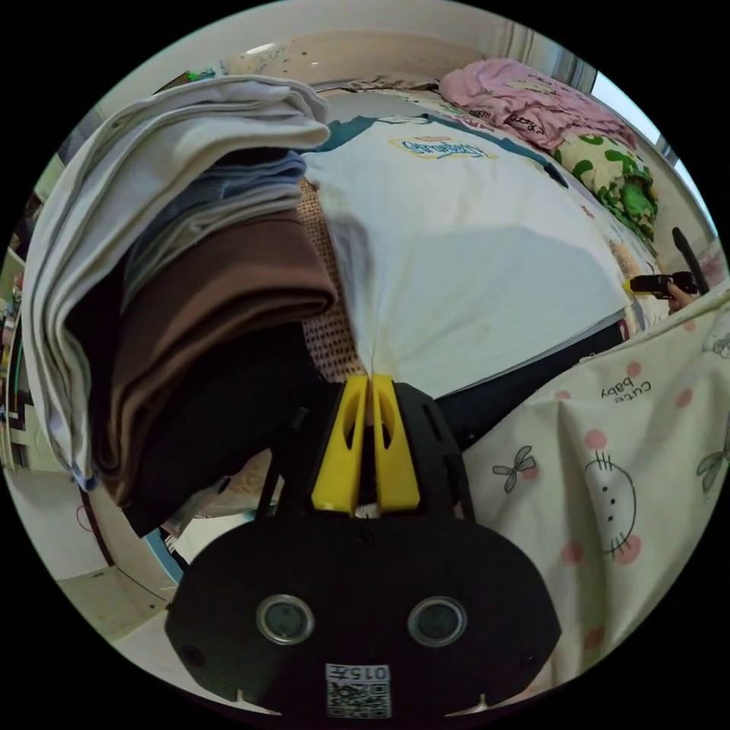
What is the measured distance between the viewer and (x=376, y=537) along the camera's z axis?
0.046 metres

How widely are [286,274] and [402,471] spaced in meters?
0.142

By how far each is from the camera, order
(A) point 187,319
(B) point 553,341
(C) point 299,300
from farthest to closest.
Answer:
(B) point 553,341, (C) point 299,300, (A) point 187,319

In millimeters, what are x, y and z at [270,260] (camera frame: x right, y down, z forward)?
(-69, -80, 132)

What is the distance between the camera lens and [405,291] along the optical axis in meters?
0.230

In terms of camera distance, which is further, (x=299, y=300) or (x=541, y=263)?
(x=541, y=263)

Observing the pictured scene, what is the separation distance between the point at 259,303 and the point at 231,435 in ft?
0.305

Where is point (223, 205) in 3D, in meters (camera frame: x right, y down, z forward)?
(-0.102, -0.119, 0.103)

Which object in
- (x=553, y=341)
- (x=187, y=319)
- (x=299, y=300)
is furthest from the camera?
(x=553, y=341)

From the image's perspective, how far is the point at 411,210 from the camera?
26.0cm

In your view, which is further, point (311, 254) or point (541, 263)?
point (541, 263)

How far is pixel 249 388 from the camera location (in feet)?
0.465

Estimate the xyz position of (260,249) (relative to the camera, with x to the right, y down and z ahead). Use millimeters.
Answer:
(-77, -90, 129)

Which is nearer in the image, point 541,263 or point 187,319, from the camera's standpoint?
point 187,319

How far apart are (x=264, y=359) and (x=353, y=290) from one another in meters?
0.124

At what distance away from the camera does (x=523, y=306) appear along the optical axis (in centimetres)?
23.1

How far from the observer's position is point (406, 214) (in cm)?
25.8

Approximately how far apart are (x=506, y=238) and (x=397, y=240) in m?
0.186

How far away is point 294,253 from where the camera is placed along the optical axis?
0.149m

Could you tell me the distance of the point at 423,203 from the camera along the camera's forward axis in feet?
0.867

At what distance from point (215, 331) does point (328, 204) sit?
0.283 metres

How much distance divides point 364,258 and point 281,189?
0.128m

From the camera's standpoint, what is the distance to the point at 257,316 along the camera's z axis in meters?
0.135
